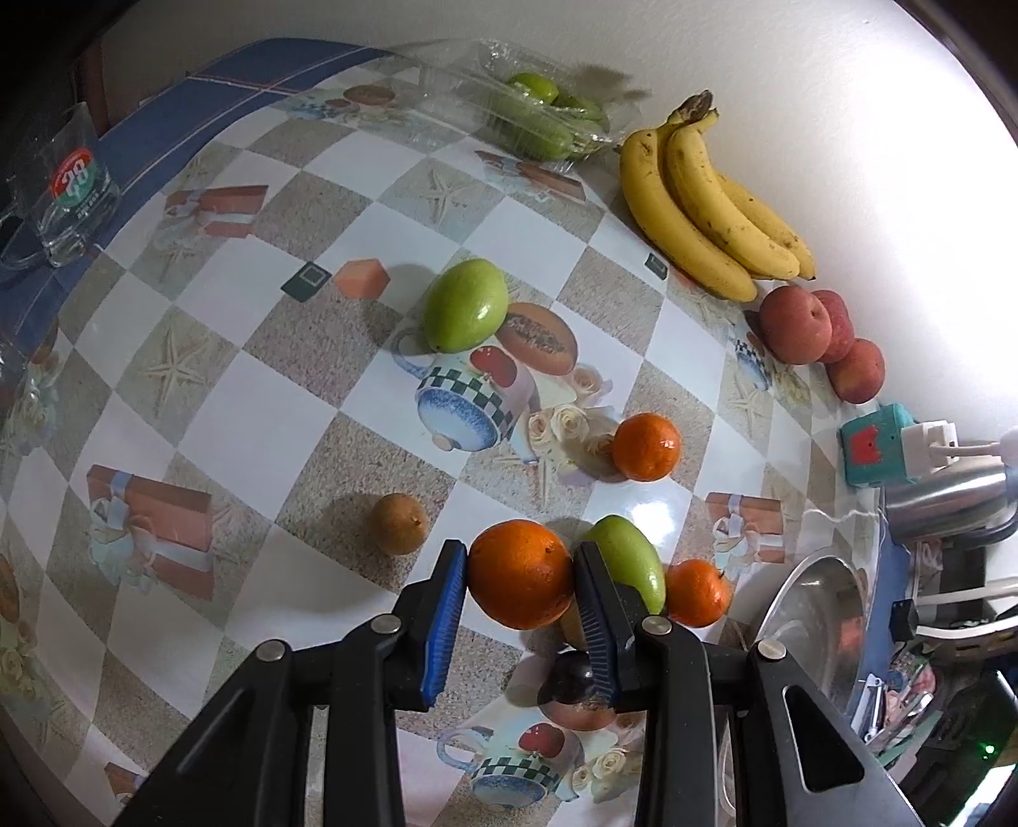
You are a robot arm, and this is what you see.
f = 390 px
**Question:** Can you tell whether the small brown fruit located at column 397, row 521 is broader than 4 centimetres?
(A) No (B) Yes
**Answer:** A

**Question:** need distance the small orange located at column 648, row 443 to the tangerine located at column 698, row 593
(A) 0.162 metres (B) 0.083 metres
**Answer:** B

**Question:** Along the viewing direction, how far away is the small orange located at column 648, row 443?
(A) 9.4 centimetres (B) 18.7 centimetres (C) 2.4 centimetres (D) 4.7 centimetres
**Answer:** B

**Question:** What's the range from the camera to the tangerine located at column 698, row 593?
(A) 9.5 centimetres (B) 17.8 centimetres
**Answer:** B

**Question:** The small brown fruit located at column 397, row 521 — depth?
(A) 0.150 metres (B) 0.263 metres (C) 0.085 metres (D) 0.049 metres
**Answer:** A

